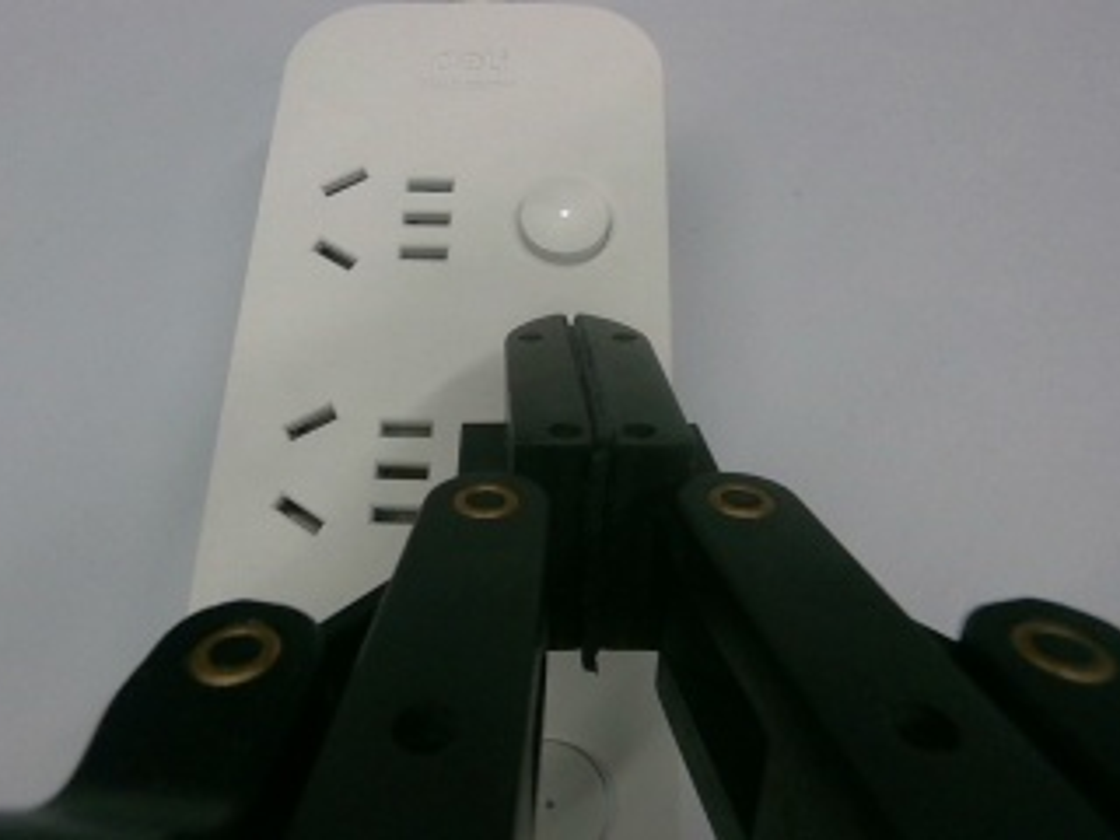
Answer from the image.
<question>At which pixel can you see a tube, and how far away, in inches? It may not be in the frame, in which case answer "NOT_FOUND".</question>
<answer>NOT_FOUND</answer>
<question>the depth at the power strip at 355,316? It may not be in the frame, in which case answer "NOT_FOUND".</question>
<answer>Approximately 4.8 inches</answer>
<question>Find a round white button. Give the pixel, then the depth in inches. It may not be in the frame, in which case answer "NOT_FOUND".</question>
<answer>561,222, 4.9 inches</answer>
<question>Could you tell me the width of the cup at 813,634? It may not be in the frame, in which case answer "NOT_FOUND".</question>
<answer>NOT_FOUND</answer>
